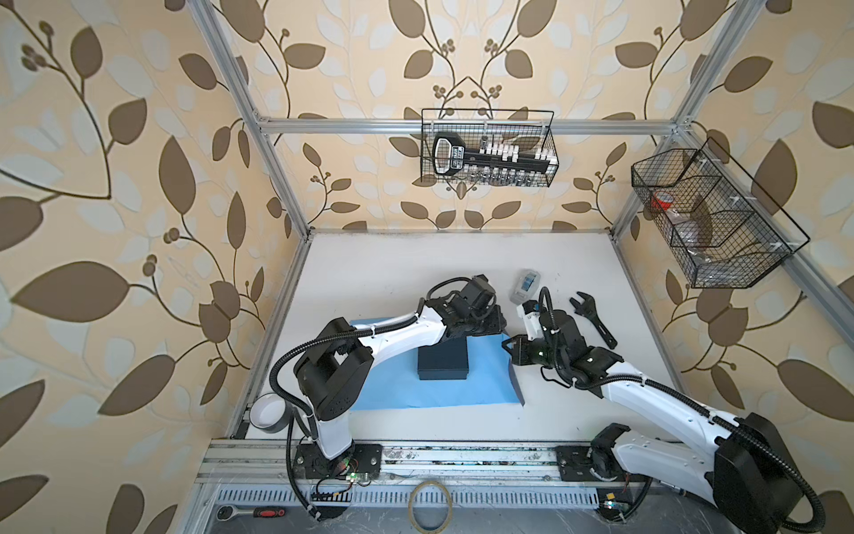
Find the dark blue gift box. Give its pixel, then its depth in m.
(449, 361), 0.842 m
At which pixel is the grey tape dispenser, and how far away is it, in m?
(526, 281), 1.020 m
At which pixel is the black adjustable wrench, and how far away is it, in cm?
(587, 308), 100.4 cm
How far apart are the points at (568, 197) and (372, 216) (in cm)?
70.5
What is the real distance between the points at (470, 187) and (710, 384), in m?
0.86
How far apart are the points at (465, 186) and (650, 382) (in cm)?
78.3
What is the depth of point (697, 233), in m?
0.80
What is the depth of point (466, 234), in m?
1.24
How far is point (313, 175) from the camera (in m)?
1.09
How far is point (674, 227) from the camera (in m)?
0.71
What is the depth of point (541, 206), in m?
1.17
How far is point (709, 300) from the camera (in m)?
0.89
